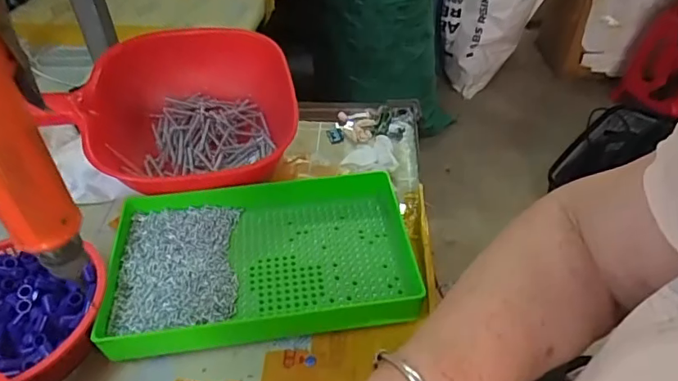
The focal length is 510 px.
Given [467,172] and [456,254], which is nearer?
[456,254]

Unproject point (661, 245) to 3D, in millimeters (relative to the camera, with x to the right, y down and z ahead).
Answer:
(176, 30, 278)

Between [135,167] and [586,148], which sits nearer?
[135,167]

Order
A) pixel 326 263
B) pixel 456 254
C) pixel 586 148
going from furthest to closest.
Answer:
pixel 586 148, pixel 456 254, pixel 326 263

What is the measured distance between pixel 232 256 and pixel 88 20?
293mm

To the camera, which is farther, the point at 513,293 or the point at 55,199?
the point at 513,293

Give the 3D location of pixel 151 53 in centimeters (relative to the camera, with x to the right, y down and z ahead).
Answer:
(-20.5, -15.0, 55.6)

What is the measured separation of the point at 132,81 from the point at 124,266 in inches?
9.08

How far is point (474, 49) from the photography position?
5.877ft

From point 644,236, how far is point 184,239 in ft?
1.13

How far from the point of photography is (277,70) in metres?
0.55

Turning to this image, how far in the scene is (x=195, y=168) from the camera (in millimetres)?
527

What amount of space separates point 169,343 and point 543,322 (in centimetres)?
25.5

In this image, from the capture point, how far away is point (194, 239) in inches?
17.55

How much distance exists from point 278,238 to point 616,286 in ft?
0.88

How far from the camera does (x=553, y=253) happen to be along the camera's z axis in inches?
12.70

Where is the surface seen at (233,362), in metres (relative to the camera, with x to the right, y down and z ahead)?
(-0.080, 0.130, 0.386)

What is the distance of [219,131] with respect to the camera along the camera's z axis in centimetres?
55.3

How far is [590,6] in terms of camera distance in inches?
67.72

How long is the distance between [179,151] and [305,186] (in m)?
0.15

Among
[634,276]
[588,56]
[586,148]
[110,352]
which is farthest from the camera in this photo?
[588,56]

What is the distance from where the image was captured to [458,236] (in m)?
1.42

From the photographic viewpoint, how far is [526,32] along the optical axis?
6.663ft
